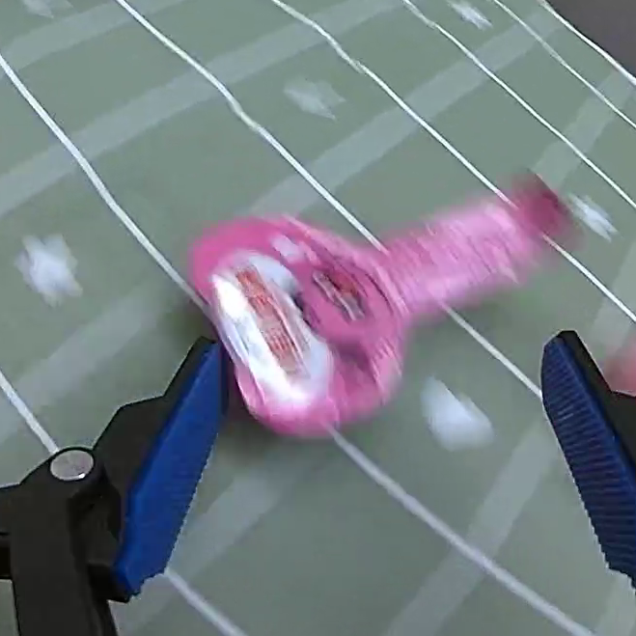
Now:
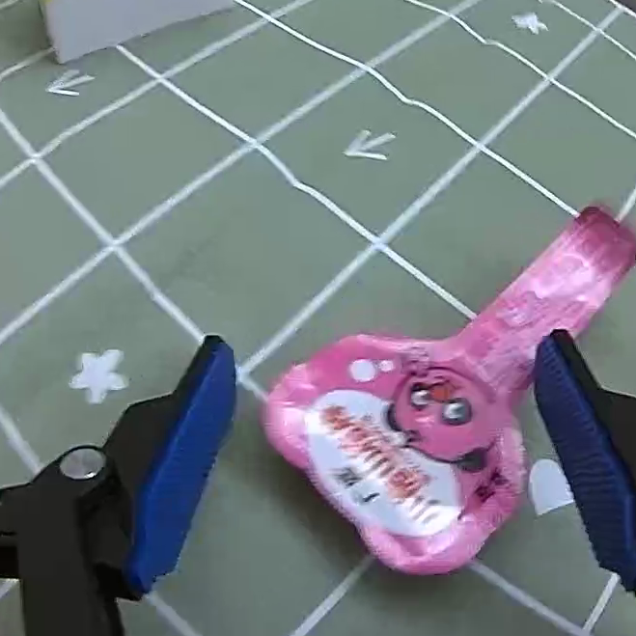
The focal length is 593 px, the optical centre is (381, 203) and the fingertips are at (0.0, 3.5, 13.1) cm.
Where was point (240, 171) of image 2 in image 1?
[204, 110]
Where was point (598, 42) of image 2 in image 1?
[535, 47]
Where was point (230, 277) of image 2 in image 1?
[182, 200]
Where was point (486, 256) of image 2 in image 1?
[416, 215]
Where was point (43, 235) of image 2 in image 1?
[10, 143]
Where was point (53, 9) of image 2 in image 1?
out of view
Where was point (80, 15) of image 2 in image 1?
out of view
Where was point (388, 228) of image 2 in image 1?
[333, 180]
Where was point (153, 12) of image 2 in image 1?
out of view
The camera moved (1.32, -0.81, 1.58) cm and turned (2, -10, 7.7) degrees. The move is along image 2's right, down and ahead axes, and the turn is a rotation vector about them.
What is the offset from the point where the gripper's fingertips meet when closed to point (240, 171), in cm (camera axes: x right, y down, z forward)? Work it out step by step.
Match in image 1: (204, 110)
Lens distortion: too large to triangulate
Estimated depth: about 16.4 cm
Right of the camera = (x - centre x) * depth / focal length = (240 - 381) * 16.4 / 593 = -3.9 cm
Down from the camera = (y - centre y) * depth / focal length = (171 - 203) * 16.4 / 593 = -0.9 cm
Offset = (right, down, depth) - fingertips = (-3.9, -0.9, 16.4) - (0.0, 3.5, 13.1) = (-3.9, -4.4, 3.3) cm
If I closed now, would that point be between the fingertips? no
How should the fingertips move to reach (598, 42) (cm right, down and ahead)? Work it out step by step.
Match in image 1: (535, 47)
Lens distortion: too large to triangulate
Estimated depth: about 23.2 cm
Right of the camera: about 9.2 cm
Down from the camera: about -6.8 cm
Offset = (right, down, depth) - fingertips = (9.2, -6.8, 23.2) - (0.0, 3.5, 13.1) = (9.2, -10.3, 10.1) cm
If I closed now, would that point be between the fingertips? no
